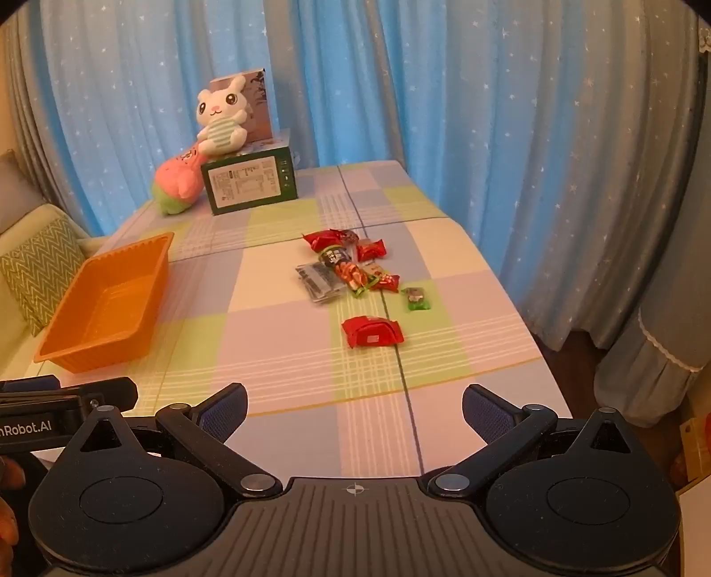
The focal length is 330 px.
Q: How far is it from the surface at column 201, row 435 over to the surface at column 547, row 185? Tell me briefly.
A: Roughly 116.0 cm in a straight line.
Q: How far back from the lens is the snack wrappers at column 351, row 275? Answer in a sentence.
A: The depth is 46.3 cm.
Q: What's the z-distance of the curtains at column 511, row 133 from the camera? Tell me briefly.
A: 81.9 cm or so.
Q: At what distance from the camera does the surface at column 547, row 185 appear? Tell me briefly.
A: Looks like 91.2 cm.
Q: Estimate the camera's range to the surface at column 201, row 435. Tell me briefly.
A: Somewhere near 7.2 cm.
Q: Could you estimate how far the surface at column 527, row 386 is from the camera? Answer in a sentence.
A: Its depth is about 31.9 cm.
